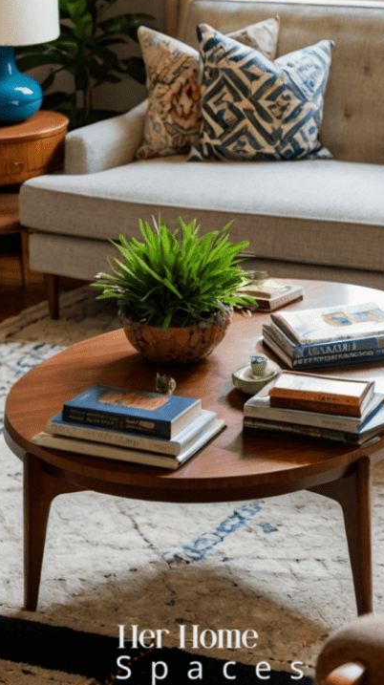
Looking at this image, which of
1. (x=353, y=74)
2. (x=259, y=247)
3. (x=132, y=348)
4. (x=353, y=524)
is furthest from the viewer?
(x=353, y=74)

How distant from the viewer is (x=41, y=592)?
2005mm

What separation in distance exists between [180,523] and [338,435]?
25.8 inches

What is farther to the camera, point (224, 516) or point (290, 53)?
point (290, 53)

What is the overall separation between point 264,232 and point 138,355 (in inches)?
41.0

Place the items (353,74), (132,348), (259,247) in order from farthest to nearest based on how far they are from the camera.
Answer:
(353,74), (259,247), (132,348)

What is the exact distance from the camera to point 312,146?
3597 mm

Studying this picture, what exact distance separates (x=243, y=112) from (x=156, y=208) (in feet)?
1.85

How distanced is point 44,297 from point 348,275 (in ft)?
3.91

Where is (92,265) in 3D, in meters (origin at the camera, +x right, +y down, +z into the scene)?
(-0.31, -0.24, 3.30)

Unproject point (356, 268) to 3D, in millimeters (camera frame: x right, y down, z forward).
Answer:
(473, -211, 3015)

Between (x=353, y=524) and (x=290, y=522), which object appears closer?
(x=353, y=524)

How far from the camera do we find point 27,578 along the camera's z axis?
1.91 metres

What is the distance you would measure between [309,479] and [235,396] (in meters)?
0.29

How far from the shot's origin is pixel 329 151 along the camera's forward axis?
3678 millimetres

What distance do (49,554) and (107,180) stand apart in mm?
1515

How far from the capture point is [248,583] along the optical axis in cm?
202

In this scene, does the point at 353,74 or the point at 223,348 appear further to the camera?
the point at 353,74

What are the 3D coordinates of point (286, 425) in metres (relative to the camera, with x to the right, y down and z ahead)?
(0.16, 0.14, 1.75)

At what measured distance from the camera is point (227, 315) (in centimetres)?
200

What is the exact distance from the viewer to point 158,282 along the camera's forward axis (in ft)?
6.34

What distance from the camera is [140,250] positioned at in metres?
1.95

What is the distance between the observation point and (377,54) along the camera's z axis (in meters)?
3.58
